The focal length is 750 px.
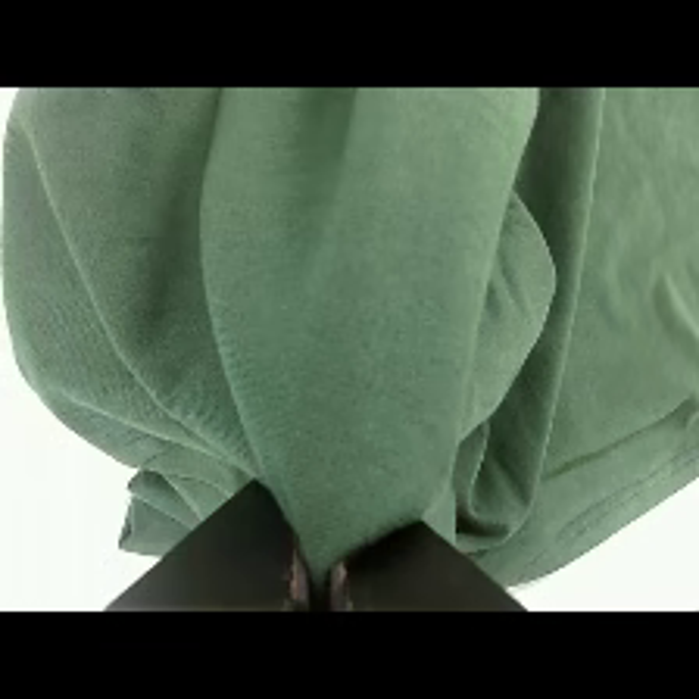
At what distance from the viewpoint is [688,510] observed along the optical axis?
40.6 centimetres

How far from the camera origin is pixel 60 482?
26.1 cm

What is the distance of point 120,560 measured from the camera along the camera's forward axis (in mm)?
273

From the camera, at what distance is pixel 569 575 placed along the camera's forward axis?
37.2 centimetres

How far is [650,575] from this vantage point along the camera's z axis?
39.9 centimetres

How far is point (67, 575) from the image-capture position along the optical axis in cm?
26.6

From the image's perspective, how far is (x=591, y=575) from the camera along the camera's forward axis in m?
0.38

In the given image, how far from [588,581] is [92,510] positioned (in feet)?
0.82

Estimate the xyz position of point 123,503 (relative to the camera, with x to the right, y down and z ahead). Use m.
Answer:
(-0.073, 0.051, 0.270)

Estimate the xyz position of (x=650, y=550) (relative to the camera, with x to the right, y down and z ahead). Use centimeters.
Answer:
(17.2, 10.0, 39.7)

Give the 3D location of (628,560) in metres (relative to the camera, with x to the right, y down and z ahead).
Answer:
(0.158, 0.103, 0.390)

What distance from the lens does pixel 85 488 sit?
264 millimetres

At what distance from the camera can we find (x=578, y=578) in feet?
1.23
